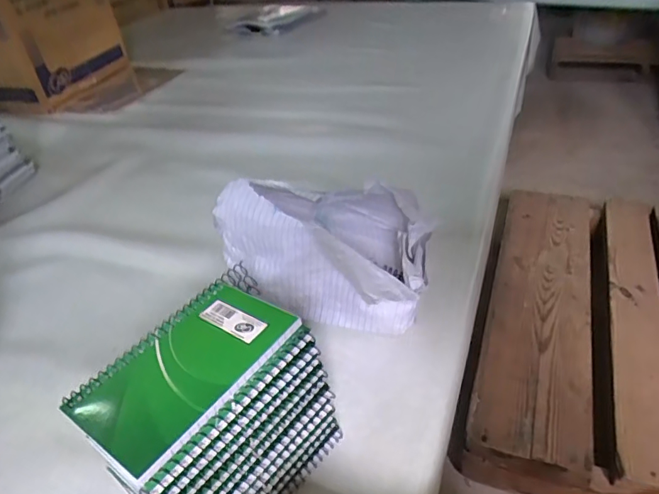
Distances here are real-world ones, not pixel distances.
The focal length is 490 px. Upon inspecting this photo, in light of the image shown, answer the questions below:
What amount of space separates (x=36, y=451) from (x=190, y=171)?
457mm

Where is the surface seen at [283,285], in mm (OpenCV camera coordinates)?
(-41, 33, 429)

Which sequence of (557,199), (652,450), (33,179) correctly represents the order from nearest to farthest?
1. (33,179)
2. (652,450)
3. (557,199)

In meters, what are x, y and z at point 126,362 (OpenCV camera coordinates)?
(-0.129, 0.074, 0.311)

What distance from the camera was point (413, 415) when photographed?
1.255ft

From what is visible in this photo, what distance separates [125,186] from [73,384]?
14.34 inches

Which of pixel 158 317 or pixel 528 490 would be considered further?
pixel 528 490

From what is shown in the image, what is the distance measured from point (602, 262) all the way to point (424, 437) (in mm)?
1269

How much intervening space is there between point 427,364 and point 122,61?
1121mm

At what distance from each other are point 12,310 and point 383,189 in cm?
42.3

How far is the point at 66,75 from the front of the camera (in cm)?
104.5

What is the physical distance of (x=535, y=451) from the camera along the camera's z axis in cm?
99.5

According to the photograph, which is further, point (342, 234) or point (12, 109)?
point (12, 109)

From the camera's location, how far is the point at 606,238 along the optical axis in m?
1.494

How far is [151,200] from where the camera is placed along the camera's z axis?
720 mm

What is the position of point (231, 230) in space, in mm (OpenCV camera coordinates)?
(-86, -14, 429)

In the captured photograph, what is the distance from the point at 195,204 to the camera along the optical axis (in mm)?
707

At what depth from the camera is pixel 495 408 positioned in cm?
108.2

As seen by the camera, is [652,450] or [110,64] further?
[110,64]

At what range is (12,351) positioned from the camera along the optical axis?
48.5 cm

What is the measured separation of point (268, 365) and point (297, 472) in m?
0.097

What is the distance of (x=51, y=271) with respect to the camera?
586mm

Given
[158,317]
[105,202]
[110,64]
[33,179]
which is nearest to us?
[158,317]
